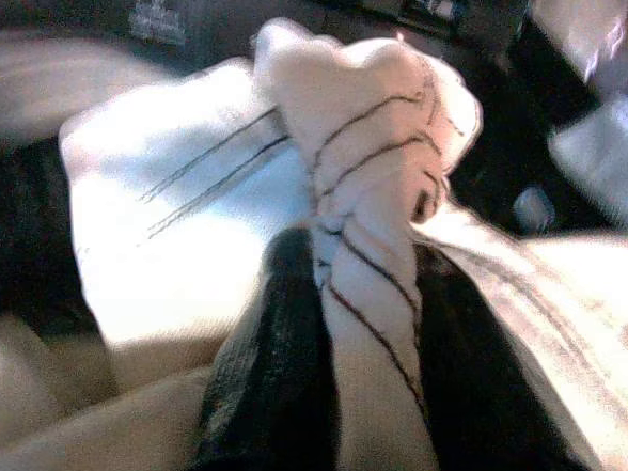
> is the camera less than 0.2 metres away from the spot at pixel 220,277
Yes.
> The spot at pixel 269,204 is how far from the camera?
Approximately 10.1 centimetres.
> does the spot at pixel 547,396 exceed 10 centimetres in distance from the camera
No.
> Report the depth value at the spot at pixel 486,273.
Approximately 10.0 centimetres.
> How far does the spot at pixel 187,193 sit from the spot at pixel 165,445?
Approximately 6.2 centimetres.
